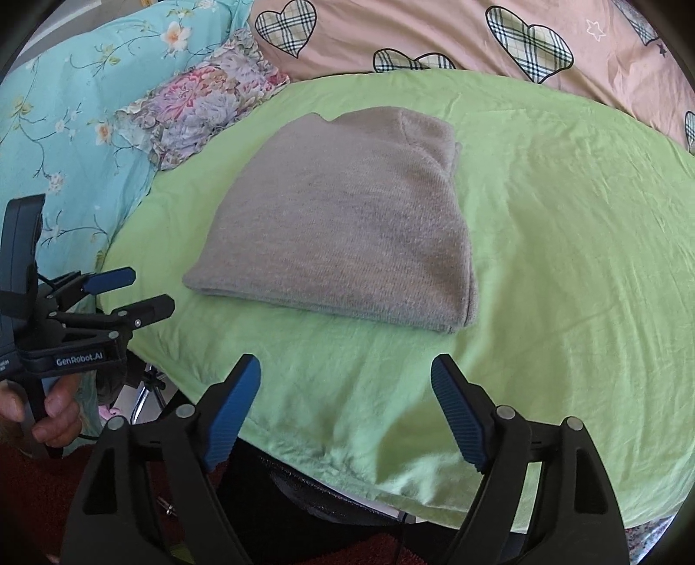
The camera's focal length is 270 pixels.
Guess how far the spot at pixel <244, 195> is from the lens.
22.6 centimeters

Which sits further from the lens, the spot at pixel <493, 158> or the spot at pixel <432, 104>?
The spot at pixel <432, 104>

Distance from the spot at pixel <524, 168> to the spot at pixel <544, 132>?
14.1 centimeters

